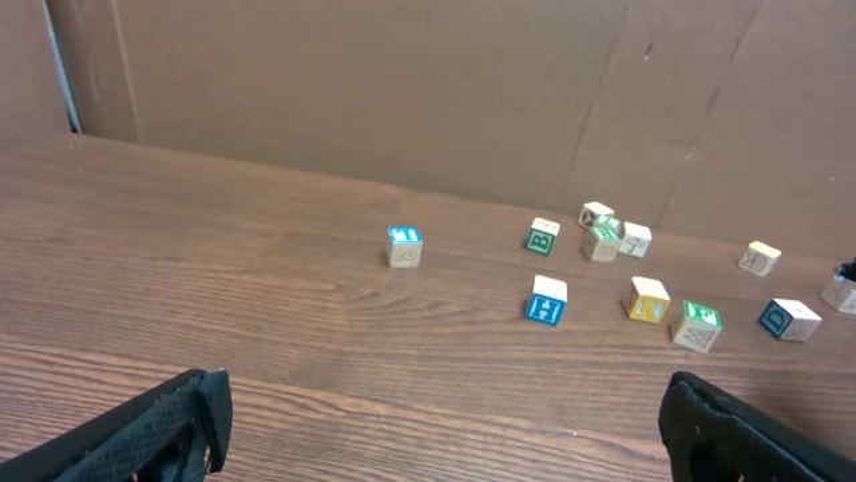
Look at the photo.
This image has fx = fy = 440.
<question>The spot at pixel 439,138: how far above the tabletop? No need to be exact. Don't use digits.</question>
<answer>seventy-one millimetres</answer>
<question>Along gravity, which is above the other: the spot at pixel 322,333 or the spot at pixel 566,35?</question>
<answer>the spot at pixel 566,35</answer>
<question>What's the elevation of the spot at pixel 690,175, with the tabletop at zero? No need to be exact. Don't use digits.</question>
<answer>eighty-four millimetres</answer>
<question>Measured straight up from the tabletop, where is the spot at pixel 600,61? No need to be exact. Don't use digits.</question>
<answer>two hundred four millimetres</answer>
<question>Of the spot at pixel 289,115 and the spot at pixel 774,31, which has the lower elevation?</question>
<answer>the spot at pixel 289,115</answer>
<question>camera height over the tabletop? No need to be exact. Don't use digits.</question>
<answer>two hundred forty-four millimetres</answer>
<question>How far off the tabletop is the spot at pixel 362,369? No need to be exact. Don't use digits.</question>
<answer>zero millimetres</answer>
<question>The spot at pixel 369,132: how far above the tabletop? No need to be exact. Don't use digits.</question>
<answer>sixty-two millimetres</answer>
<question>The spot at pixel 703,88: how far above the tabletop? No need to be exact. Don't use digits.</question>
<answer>one hundred ninety-five millimetres</answer>
